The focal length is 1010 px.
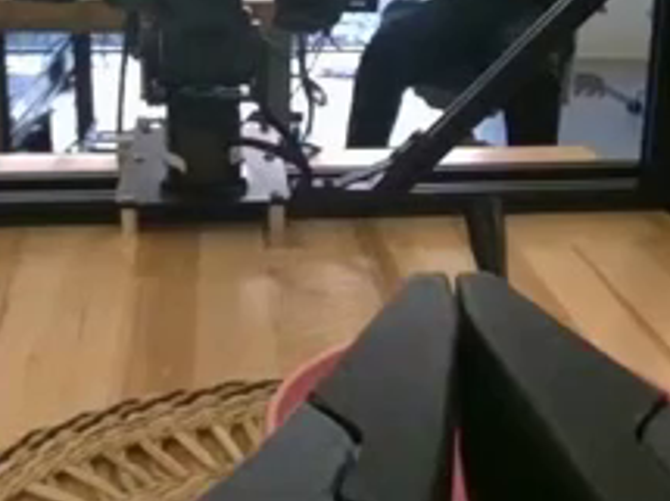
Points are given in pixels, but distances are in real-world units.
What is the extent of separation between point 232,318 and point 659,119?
0.384 metres

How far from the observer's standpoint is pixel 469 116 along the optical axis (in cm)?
75.4

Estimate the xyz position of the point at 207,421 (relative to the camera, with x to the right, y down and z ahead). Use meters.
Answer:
(-0.060, 0.079, 0.486)

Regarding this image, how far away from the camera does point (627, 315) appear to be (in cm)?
61.6

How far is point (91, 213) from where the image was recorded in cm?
74.6

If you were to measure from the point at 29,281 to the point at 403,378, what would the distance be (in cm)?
60.1

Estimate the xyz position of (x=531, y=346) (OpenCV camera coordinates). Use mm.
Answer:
(17, 8, 86)

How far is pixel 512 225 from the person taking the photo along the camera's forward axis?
0.761 m

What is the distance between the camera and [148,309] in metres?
0.615

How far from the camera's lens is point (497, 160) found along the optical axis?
85.4cm

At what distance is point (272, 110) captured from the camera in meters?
0.746

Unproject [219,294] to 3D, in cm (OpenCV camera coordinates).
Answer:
(-7.1, 2.6, 63.6)

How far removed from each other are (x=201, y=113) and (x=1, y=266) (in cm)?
17.2

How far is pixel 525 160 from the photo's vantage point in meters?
0.855

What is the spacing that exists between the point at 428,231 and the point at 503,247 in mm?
62

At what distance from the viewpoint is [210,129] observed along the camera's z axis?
2.396ft

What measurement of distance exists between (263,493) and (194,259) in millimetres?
634
